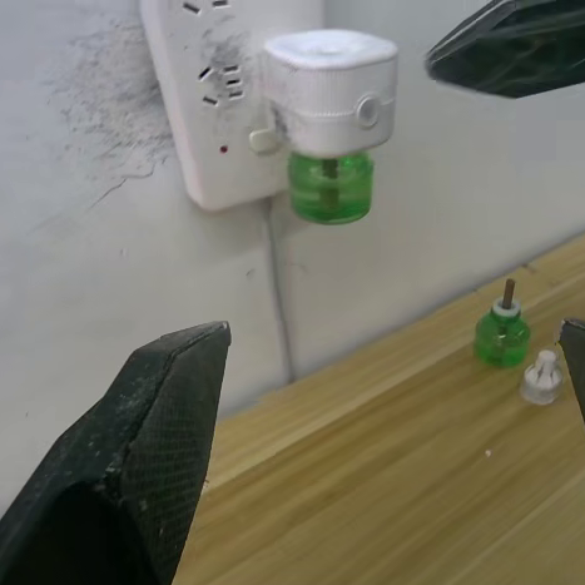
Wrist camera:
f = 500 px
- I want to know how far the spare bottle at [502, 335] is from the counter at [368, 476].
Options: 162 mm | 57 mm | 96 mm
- 162 mm
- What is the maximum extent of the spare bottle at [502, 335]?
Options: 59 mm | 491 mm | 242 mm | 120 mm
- 59 mm
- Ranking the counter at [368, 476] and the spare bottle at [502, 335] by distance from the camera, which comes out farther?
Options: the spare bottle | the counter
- the spare bottle
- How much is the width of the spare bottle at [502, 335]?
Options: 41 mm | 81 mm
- 41 mm
